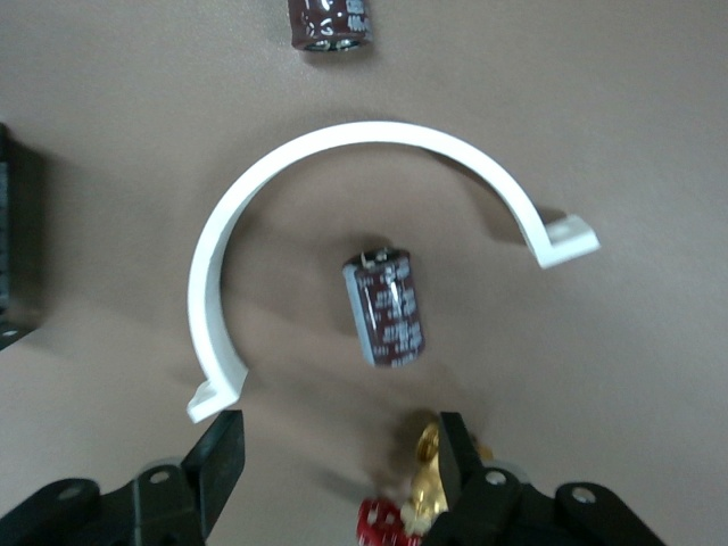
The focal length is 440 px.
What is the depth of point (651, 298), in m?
0.216
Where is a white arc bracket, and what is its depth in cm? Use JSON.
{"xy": [560, 241], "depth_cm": 18.6}
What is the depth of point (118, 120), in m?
0.183
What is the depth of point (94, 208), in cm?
19.5
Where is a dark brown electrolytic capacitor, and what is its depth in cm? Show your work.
Location: (324, 25)
Edge pixels: (291, 25), (370, 25)
Apparent size = 370 - 291 = 79 px
Actual size ≈ 2.8 cm
Distance = focal length · actual size / apparent size = 440 · 2.8 / 79 = 15.6 cm
